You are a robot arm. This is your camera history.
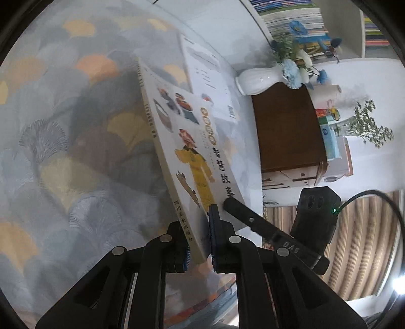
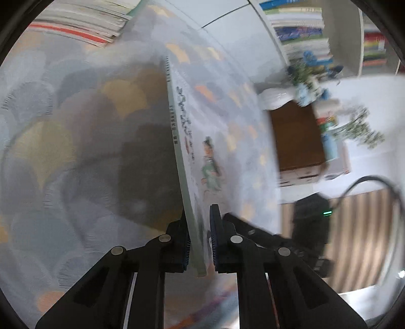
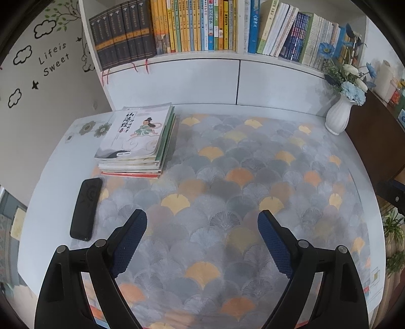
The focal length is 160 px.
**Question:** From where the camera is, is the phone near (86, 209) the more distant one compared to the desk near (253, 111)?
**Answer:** No

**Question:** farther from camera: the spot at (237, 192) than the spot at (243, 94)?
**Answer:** No

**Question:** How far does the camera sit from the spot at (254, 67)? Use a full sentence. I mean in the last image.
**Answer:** The z-distance from the camera to the spot at (254, 67) is 39.2cm.

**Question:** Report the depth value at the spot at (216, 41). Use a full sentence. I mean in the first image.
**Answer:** The camera sees the spot at (216, 41) at a depth of 36.4cm.

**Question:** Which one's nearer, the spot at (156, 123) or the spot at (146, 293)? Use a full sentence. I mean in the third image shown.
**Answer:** Between the spot at (156, 123) and the spot at (146, 293), the one more in the foreground is the spot at (146, 293).

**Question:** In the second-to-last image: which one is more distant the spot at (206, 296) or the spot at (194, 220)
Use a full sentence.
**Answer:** Between the spot at (206, 296) and the spot at (194, 220), the one lying at greater depth is the spot at (206, 296).

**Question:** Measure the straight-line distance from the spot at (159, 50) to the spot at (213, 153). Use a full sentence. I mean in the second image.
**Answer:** The spot at (159, 50) and the spot at (213, 153) sit about 17.5cm from each other.

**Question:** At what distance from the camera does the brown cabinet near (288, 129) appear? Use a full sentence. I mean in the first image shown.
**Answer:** Measured from the camera, the brown cabinet near (288, 129) is 46.9cm away.

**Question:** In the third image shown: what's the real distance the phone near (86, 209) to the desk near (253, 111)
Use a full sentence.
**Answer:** The direct distance between the phone near (86, 209) and the desk near (253, 111) works out to 56.9cm.

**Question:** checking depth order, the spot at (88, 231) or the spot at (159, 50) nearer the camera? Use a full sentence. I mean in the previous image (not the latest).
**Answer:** When the spot at (88, 231) and the spot at (159, 50) are compared by distance to the camera, the closer is the spot at (88, 231).

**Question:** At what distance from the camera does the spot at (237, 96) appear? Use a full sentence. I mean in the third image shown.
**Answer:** Relative to the camera, the spot at (237, 96) sits at a depth of 49.1cm.

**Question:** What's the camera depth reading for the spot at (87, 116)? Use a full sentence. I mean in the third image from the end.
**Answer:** The range from the camera to the spot at (87, 116) is 12.3cm.

